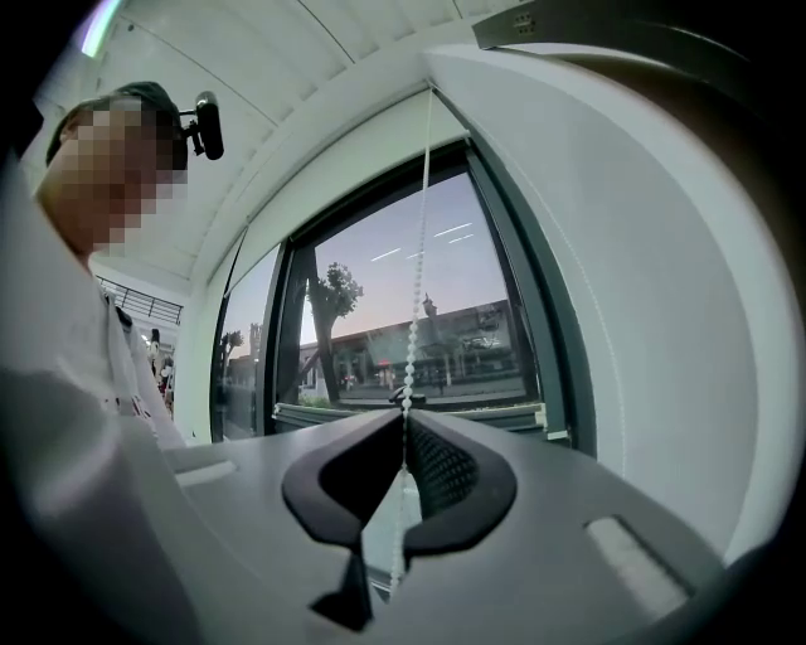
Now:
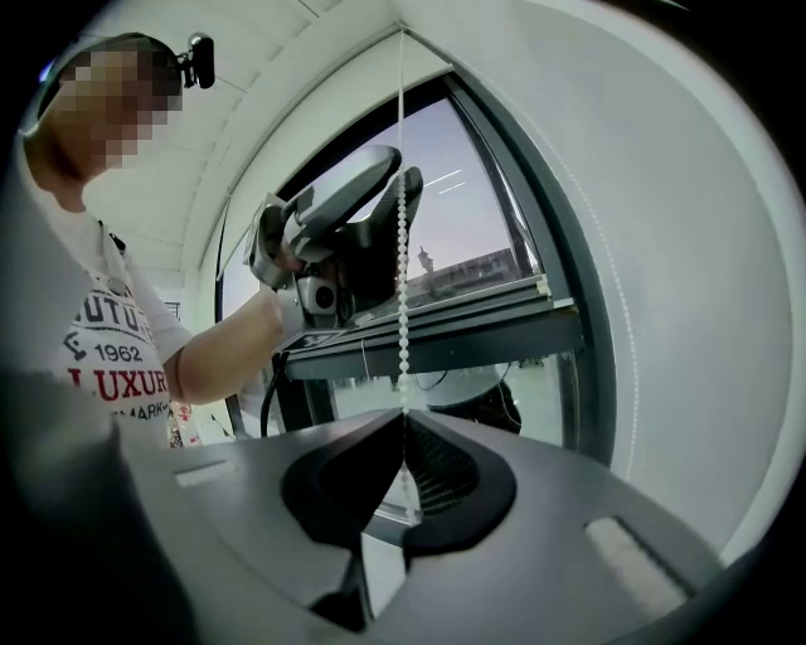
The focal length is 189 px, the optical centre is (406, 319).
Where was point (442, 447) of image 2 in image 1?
on the gripper
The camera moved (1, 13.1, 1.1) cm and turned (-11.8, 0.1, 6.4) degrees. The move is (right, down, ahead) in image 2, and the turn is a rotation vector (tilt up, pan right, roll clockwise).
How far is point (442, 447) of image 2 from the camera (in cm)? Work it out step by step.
In image 1: it moves with the camera, so can't triangulate
Depth ≈ 7.2 cm
